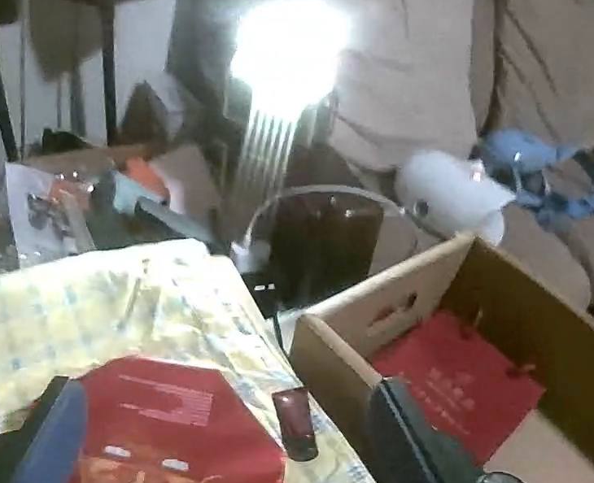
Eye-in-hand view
Along the viewing direction, how far away is the spot at (357, 256), in cm?
Answer:
59.9 cm
Need depth of the spot at (19, 105) from the camera. (Unit: cm)
Answer:
99.8 cm
Depth reading at the spot at (39, 93), in cm?
Answer:
100.6 cm
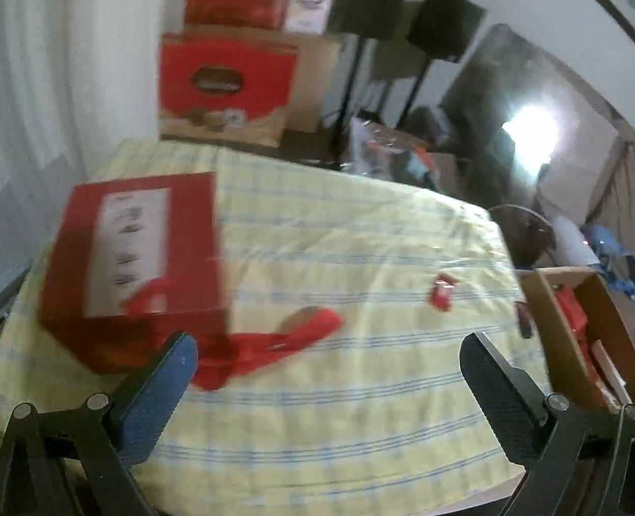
Along the viewing direction, how far away is the spot at (183, 352), in cm?
Answer:
9.5 cm
Need depth of the spot at (184, 42) from the camera. (Unit: cm)
Answer:
49.6 cm
Depth reading at the spot at (347, 40), in cm?
Answer:
84.7 cm
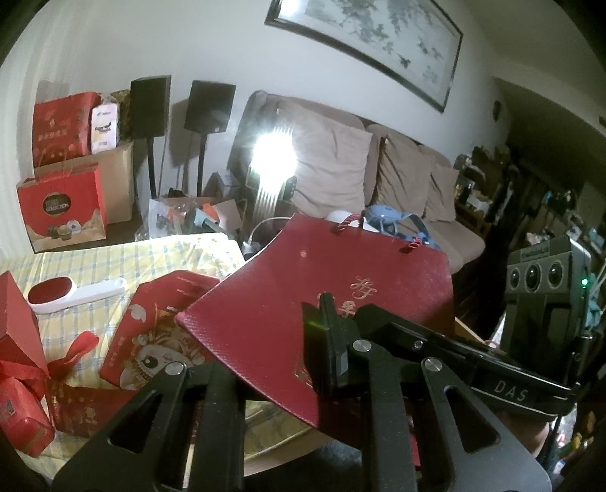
Along the viewing direction, how far away is the spot at (357, 346), in cm?
Answer:
8.3 cm
Need depth of the spot at (492, 157) from the camera. (Unit: cm)
Answer:
220.3 cm
Depth reading at the spot at (385, 276), in cm?
Answer:
15.7 cm
